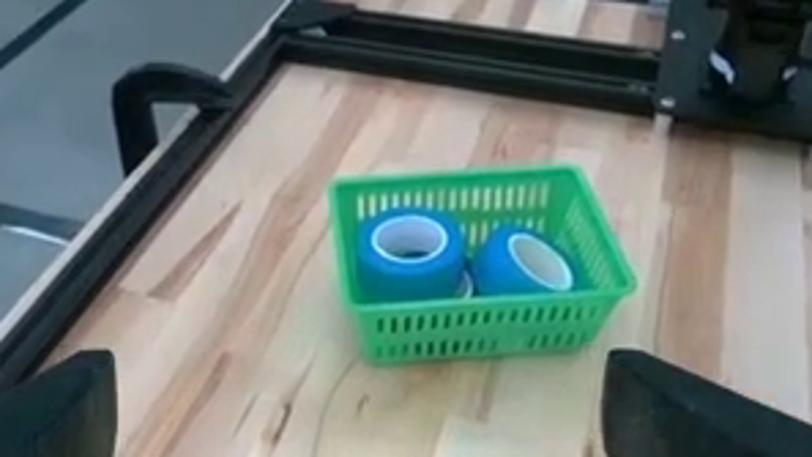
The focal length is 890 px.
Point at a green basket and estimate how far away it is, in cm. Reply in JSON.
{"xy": [537, 198], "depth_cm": 54.1}
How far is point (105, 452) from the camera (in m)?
0.10
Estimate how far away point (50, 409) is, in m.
0.09
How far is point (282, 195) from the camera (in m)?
0.62
